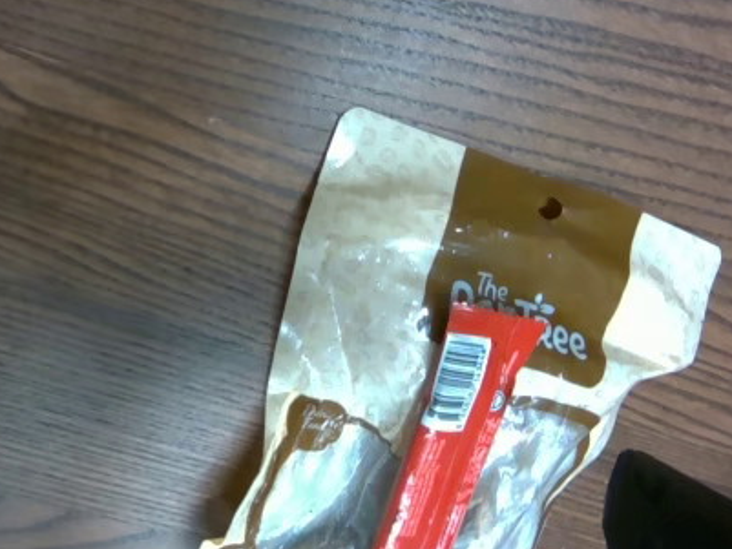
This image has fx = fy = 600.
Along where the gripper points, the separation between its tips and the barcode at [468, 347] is 90 millimeters.
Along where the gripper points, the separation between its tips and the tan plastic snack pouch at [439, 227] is 115 millimeters.
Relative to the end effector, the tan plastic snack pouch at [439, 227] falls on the right.
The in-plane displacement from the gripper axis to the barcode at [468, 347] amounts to 59 millimeters right and 32 millimeters down.
